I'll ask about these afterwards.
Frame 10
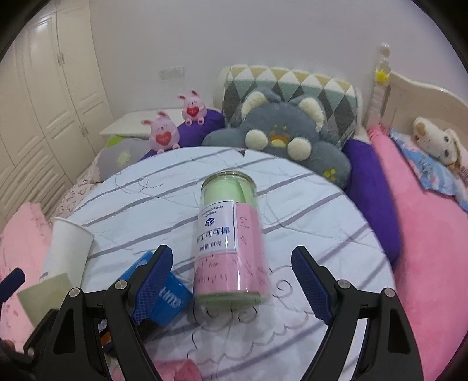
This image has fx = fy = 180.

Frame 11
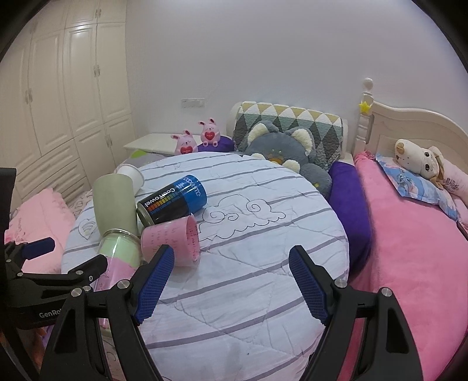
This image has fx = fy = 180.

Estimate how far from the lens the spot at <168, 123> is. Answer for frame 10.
Approximately 54.9 cm
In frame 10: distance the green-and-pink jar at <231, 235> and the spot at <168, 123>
Approximately 54.4 cm
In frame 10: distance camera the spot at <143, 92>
Approximately 114.7 cm
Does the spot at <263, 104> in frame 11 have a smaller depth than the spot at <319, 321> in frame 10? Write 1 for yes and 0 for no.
0
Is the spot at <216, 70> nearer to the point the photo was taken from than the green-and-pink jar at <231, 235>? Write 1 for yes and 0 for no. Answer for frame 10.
0
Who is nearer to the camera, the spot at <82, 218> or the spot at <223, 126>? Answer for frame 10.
The spot at <82, 218>
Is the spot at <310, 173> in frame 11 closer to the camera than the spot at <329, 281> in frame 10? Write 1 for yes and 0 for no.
0
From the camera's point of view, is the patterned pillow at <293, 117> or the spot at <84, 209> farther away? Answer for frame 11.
The patterned pillow at <293, 117>
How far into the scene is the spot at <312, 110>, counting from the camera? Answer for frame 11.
Approximately 91.4 cm
